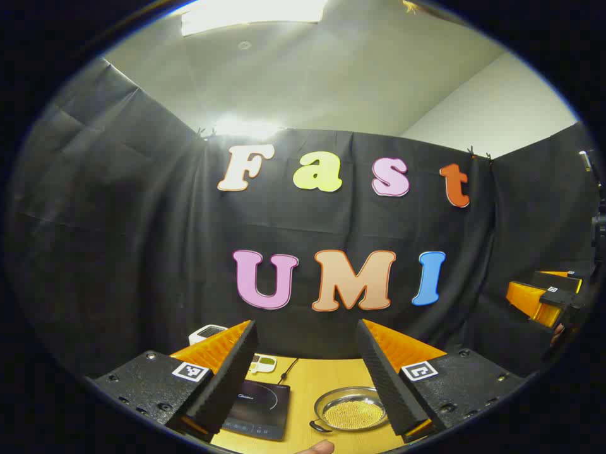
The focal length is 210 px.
**Of the wooden table seen at (x=307, y=378) and point (x=274, y=97), is the latter farther from the camera?**
Yes

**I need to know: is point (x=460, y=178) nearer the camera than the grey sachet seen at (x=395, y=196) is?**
I don't see any grey sachet in this image.

**At what distance from the camera does point (x=290, y=273) appear? Give it in millimeters. No need to be exact. Use a full sentence.**
The distance between the lens and point (x=290, y=273) is 812 mm.

